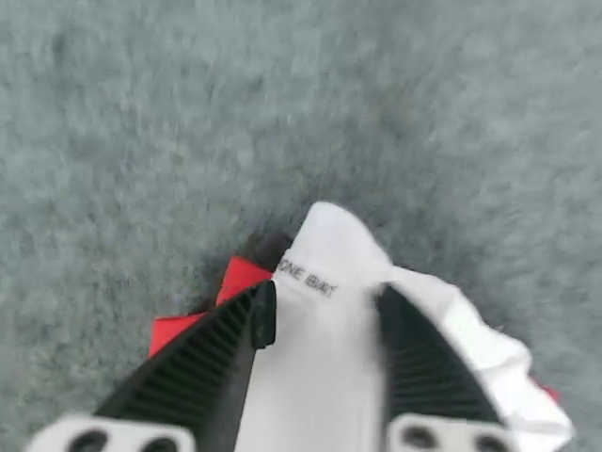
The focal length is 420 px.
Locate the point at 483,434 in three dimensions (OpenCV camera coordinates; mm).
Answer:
(31, 37, 76)

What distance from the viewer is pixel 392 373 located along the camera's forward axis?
0.309 feet

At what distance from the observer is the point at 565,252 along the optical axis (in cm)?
23.3

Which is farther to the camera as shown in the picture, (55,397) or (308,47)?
(308,47)

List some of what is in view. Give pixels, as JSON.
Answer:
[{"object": "white shirt", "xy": [329, 255]}, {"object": "red shirt", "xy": [174, 331]}]

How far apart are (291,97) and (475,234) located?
11.7 centimetres

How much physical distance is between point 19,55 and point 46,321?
114 millimetres

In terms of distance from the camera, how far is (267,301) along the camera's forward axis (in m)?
0.124

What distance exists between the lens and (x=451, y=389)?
0.290 ft

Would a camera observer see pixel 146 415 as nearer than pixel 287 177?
Yes

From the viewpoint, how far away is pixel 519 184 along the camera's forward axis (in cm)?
23.1

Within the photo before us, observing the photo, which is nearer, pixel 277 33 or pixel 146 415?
pixel 146 415

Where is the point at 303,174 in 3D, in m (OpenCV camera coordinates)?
(-0.003, -0.025, 0.204)

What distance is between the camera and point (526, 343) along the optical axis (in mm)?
221

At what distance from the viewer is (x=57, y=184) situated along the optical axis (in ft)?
0.586

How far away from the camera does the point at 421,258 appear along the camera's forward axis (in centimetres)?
21.2

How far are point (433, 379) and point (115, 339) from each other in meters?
0.138

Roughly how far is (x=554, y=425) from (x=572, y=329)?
0.102 meters
